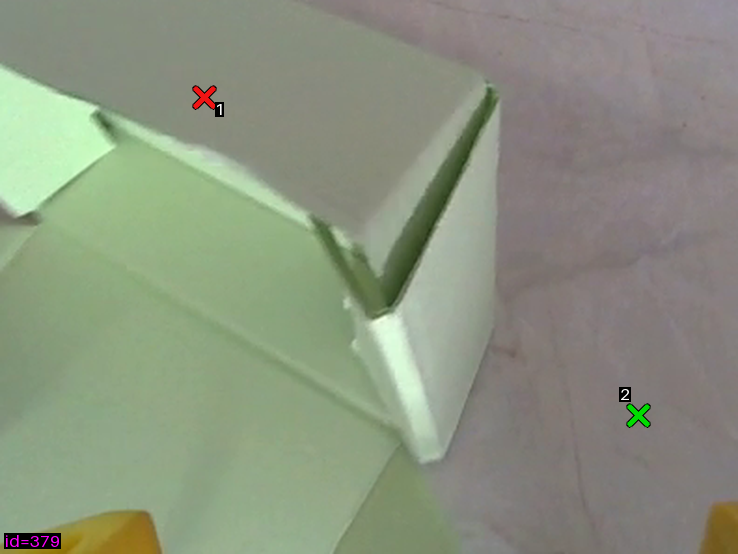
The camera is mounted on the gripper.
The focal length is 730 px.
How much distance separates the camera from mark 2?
188 millimetres.

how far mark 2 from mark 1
137 millimetres.

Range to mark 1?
114 millimetres.

